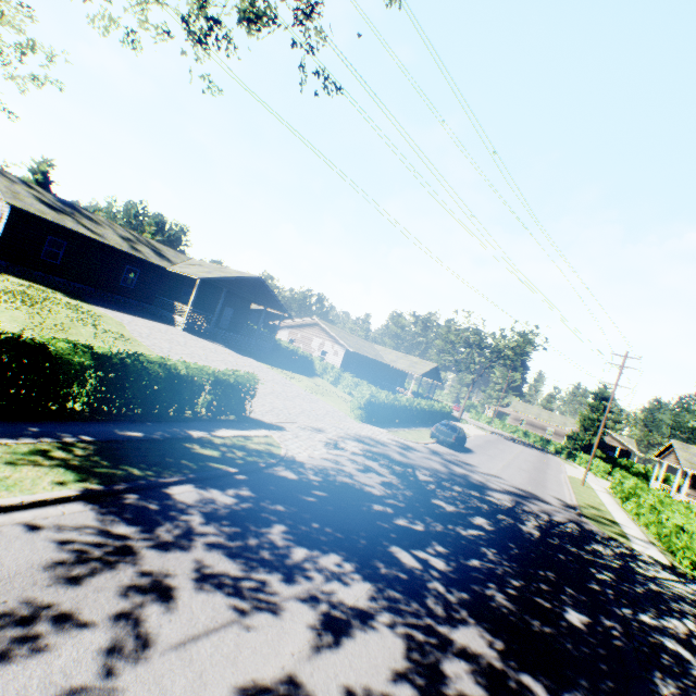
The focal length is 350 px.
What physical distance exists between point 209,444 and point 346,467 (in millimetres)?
4994

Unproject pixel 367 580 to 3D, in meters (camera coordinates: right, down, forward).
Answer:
(0.36, 4.42, 6.62)

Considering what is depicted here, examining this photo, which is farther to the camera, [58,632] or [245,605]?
[245,605]

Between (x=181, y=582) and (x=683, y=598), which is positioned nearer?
(x=181, y=582)

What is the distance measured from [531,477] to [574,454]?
32.7m

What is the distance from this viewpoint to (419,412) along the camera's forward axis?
31.4m

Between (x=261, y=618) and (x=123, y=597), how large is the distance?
1.83m

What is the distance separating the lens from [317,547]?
711 cm

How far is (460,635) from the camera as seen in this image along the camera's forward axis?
6.01 m

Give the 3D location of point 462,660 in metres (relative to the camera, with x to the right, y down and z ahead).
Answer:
(1.80, 4.91, 5.46)

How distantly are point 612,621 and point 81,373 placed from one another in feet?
48.6

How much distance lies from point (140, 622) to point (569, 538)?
15135 mm

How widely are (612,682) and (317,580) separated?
219 inches

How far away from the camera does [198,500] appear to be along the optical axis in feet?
24.0

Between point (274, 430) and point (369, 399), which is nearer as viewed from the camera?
point (274, 430)

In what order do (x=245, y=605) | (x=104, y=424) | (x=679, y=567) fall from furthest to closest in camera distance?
(x=679, y=567) → (x=104, y=424) → (x=245, y=605)

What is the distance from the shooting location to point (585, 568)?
11133 millimetres

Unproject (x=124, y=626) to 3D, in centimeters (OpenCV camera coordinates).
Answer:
(-265, 331, 412)

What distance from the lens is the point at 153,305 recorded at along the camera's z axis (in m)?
29.6

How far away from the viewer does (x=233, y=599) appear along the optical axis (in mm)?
5070

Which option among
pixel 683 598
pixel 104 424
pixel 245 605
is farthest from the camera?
pixel 683 598

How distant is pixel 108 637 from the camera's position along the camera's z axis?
155 inches

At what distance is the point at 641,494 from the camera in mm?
22906
